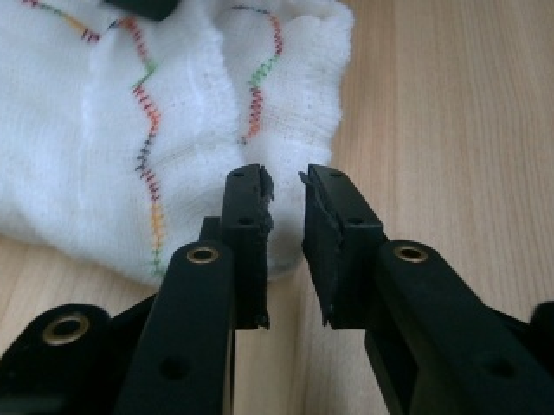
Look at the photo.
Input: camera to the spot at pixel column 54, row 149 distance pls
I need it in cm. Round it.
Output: 11 cm
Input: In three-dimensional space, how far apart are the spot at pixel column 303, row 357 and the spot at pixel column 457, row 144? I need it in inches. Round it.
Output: 4 in
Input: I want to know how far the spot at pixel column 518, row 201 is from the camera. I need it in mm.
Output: 142 mm
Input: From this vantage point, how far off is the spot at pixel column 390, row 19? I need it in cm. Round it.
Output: 18 cm
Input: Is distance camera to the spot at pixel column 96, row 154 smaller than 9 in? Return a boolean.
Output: true
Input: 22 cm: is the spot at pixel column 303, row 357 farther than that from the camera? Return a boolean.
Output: false
